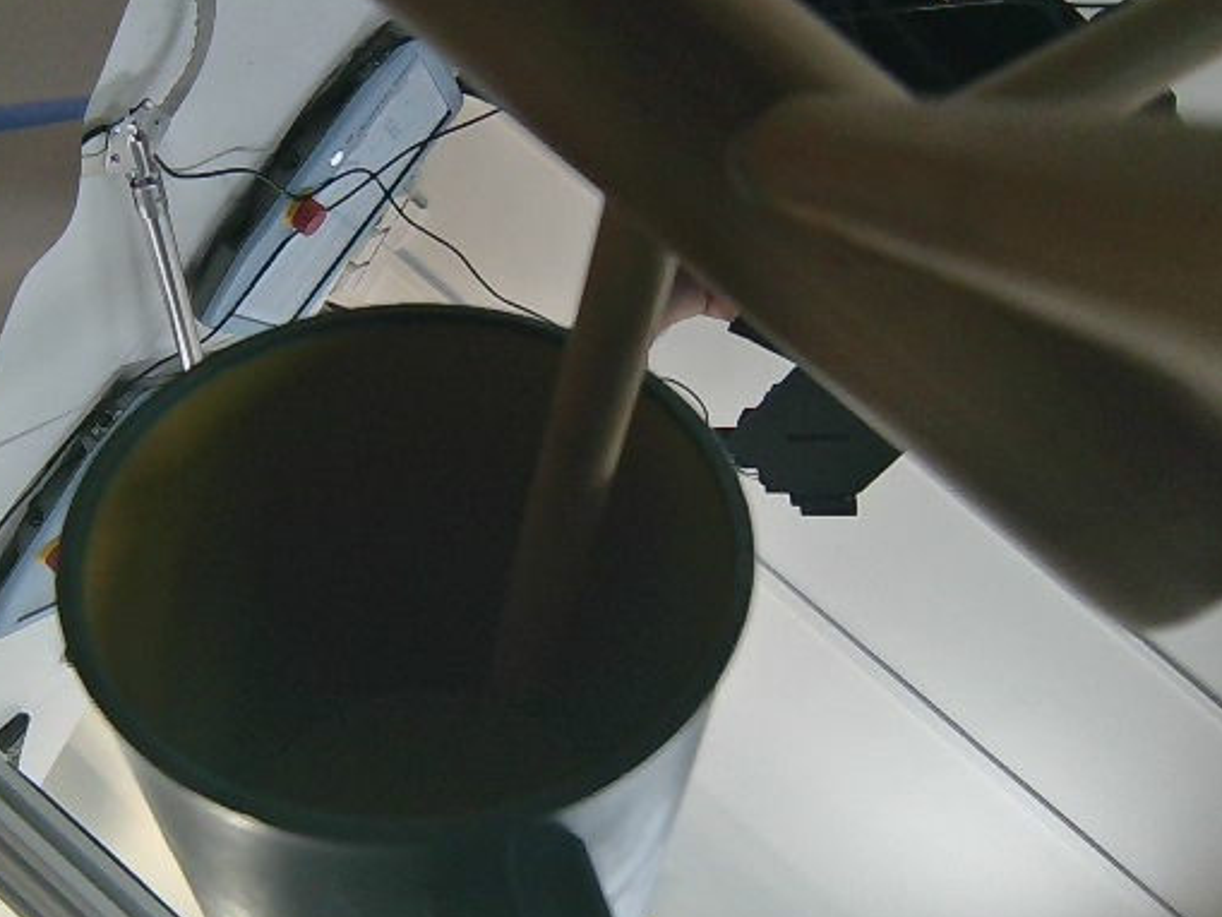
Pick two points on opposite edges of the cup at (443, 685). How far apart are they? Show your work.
True span ≈ 6.6 cm
Edge pixels: (87, 685), (714, 685)
Span in the image = 714 - 87 = 627 px
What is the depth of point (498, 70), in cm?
12.0
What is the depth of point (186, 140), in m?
0.739
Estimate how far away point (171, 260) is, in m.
0.747
